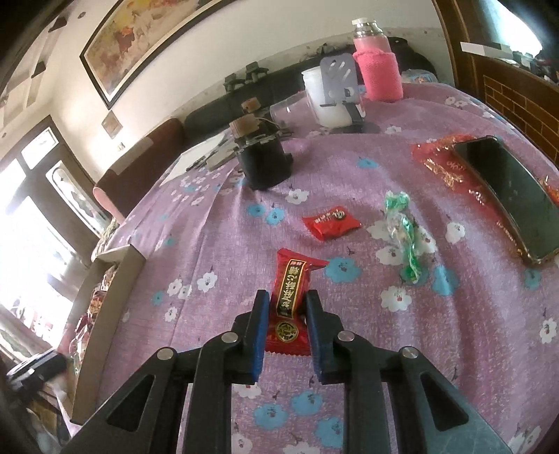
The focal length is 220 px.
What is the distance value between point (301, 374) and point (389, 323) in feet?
0.203

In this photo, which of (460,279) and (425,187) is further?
(425,187)

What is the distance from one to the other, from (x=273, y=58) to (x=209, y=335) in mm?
1665

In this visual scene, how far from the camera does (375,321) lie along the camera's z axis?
0.383 ft

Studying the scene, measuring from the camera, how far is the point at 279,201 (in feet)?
0.759

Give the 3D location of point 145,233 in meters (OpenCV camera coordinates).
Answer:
(-0.268, -0.013, 0.351)

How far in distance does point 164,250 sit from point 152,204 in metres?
0.258

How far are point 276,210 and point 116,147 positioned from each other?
9.437 feet

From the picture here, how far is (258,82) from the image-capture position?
3.751 ft

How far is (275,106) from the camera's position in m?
0.337

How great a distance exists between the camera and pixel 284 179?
0.254 metres

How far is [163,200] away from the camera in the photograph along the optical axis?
43.1 cm

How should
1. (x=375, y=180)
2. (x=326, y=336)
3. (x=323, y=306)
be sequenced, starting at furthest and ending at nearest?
(x=375, y=180), (x=323, y=306), (x=326, y=336)

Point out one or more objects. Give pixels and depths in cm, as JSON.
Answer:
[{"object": "red snack packet", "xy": [292, 297], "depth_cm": 11.8}]

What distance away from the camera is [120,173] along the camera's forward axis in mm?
1081

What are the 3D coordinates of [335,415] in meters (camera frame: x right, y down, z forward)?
(0.028, 0.098, 0.089)

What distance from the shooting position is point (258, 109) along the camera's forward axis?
35.5cm

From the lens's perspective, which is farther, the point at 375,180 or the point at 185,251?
the point at 185,251
